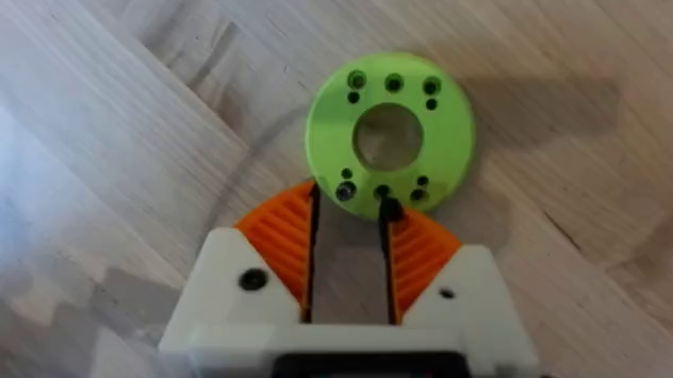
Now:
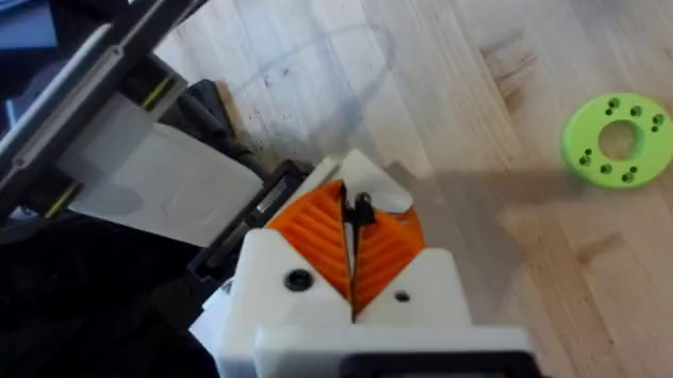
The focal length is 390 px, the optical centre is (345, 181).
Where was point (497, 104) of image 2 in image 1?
[213, 126]
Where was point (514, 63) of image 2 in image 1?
[207, 49]
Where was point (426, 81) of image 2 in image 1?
[93, 130]
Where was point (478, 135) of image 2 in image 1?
[208, 185]
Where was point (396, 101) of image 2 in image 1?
[66, 179]
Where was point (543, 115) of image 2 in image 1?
[286, 116]
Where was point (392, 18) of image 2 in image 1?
out of view
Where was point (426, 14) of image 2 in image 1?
[40, 20]
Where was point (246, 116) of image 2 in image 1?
out of view
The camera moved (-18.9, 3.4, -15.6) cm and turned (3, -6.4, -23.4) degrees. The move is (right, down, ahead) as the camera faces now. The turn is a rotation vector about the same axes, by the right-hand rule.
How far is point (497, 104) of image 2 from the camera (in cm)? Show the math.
Same point in image 1: (213, 126)
Lens distortion: small
Corrected for the turn = (213, 126) rotated by (-3, 6.4, 23.4) degrees = (287, 110)
Disparity in x = 287 - 497 = -210 px
Pixels from centre = 287 - 345 = -58 px
Depth = (focal length * move right - pixels from centre * move ahead) / disparity = (390 * (-18.9) - (-58) * (-15.6)) / (-210) = (-7371 - 904.8) / (-210) = -8275.8 / (-210) = 39.4 cm
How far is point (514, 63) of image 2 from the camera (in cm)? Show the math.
Same point in image 1: (207, 49)
Lens distortion: small
Corrected for the turn = (207, 49) rotated by (-3, 6.4, 23.4) degrees = (311, 41)
Disparity in x = 311 - 514 = -203 px
Pixels from centre = 311 - 345 = -34 px
Depth = (focal length * move right - pixels from centre * move ahead) / disparity = (390 * (-18.9) - (-34) * (-15.6)) / (-203) = (-7371 - 530.4) / (-203) = -7901.4 / (-203) = 38.9 cm
